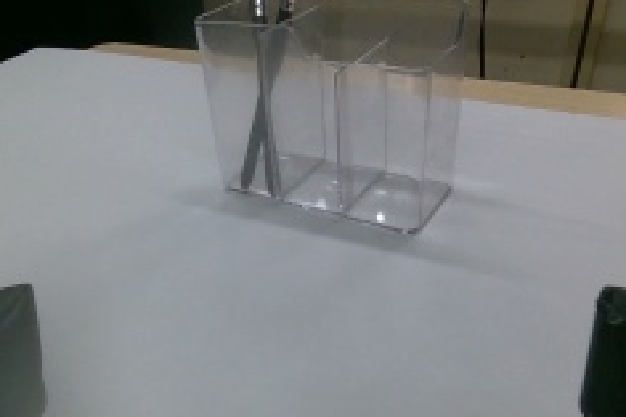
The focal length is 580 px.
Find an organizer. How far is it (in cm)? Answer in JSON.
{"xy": [332, 83], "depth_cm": 27.0}
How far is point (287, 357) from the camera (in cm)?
23.5
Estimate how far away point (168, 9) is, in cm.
133.3
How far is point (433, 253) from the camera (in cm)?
27.9
